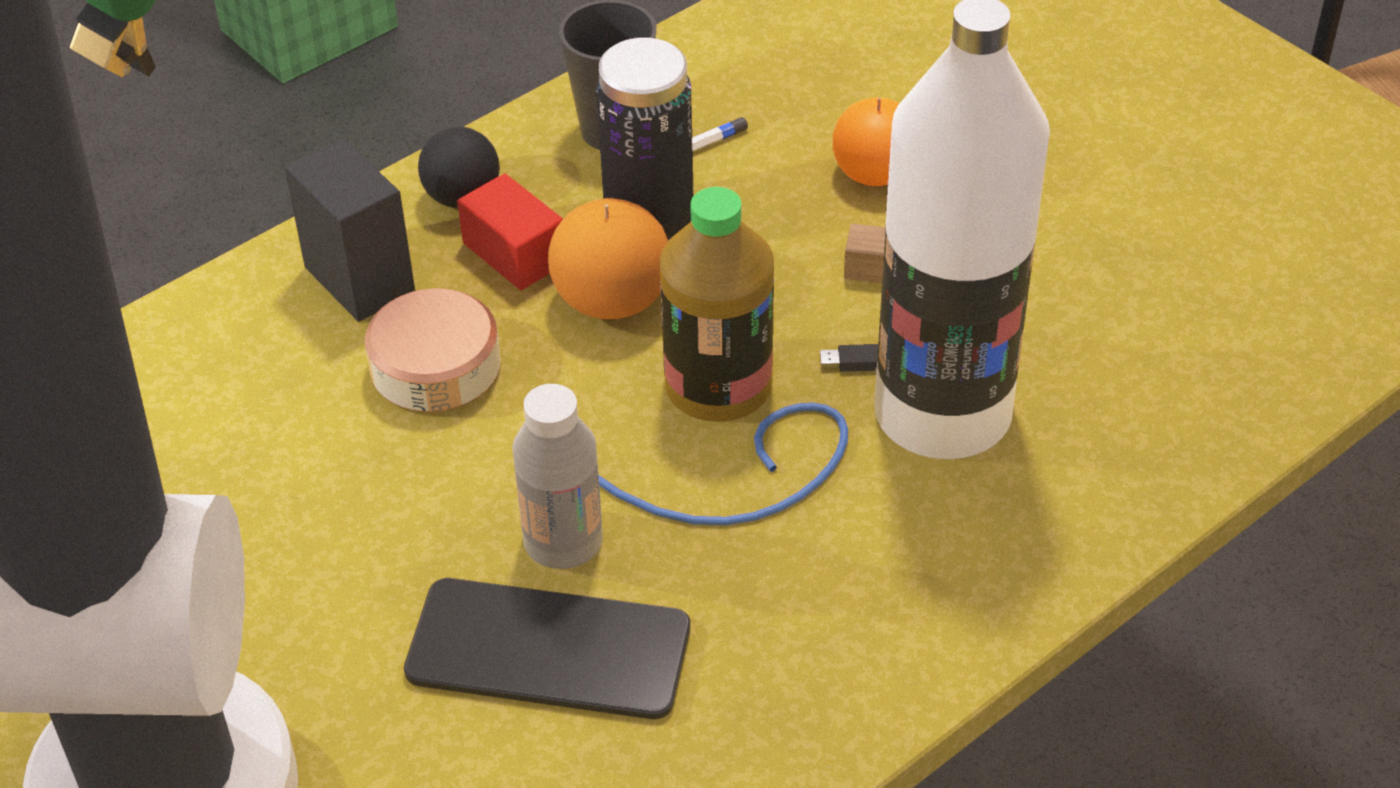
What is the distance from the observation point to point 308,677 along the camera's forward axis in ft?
4.142

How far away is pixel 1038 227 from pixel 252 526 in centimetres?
57.1

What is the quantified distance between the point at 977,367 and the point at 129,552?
0.529m

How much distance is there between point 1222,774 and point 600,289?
970 millimetres

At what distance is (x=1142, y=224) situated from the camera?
151.4 centimetres

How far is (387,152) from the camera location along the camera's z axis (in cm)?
271.0

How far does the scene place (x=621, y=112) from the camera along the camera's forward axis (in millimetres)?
1413

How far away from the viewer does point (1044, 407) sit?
4.586ft

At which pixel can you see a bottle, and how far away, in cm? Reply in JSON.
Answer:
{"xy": [717, 311], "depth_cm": 132.1}

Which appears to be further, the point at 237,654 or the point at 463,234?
the point at 463,234

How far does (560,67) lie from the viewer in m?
2.819

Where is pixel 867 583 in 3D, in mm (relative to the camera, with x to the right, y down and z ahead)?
(100, 113, 1303)

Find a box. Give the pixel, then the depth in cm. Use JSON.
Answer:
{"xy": [350, 228], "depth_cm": 140.2}

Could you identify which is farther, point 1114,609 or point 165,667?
point 1114,609

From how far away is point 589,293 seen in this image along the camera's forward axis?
1.414 metres

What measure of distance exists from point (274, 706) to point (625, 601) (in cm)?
21.3

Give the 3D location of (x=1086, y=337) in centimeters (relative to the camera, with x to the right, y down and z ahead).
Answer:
(25.4, -3.7, 144.0)

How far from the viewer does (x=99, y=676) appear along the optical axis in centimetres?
103.4

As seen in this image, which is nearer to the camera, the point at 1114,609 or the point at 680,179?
the point at 1114,609
